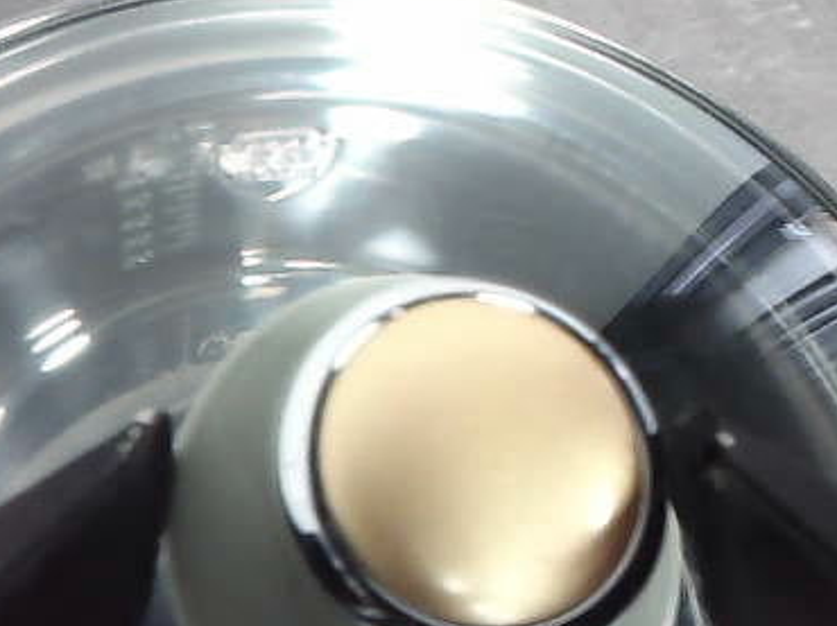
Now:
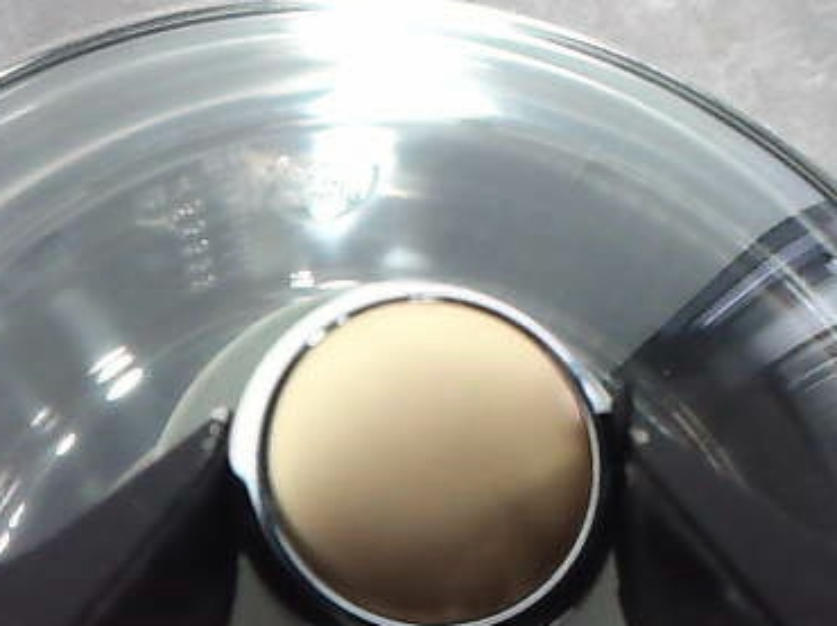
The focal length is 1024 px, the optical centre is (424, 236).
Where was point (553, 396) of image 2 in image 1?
[606, 396]
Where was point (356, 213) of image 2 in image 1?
[327, 191]
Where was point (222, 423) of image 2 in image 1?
moved
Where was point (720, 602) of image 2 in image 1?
on the gripper
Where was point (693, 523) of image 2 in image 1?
on the gripper
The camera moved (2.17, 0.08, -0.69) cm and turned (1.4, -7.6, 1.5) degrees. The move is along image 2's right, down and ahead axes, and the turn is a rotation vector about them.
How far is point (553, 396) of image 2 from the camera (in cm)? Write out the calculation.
Same point in image 1: (606, 396)
Lens distortion: small
With the camera's turn undone = (606, 396) rotated by (-1.4, 7.6, -1.5) degrees = (756, 421)
Shift in x = 756 - 553 = 203 px
Pixels from centre = 756 - 424 = 332 px
Depth = (focal length · move right - pixels from centre · move ahead) / shift = (1024 · 2.17 - 332 · (-0.69)) / 203 = (2222.08 - (-229.08)) / 203 = 2451.16 / 203 = 12.1 cm
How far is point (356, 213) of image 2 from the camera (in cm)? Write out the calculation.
Same point in image 1: (327, 191)
Lens distortion: small
With the camera's turn undone = (327, 191) rotated by (-1.4, 7.6, -1.5) degrees = (462, 217)
Shift in x = 462 - 356 = 106 px
Pixels from centre = 462 - 424 = 38 px
Depth = (focal length · move right - pixels from centre · move ahead) / shift = (1024 · 2.17 - 38 · (-0.69)) / 106 = (2222.08 - (-26.22)) / 106 = 2248.3 / 106 = 21.2 cm
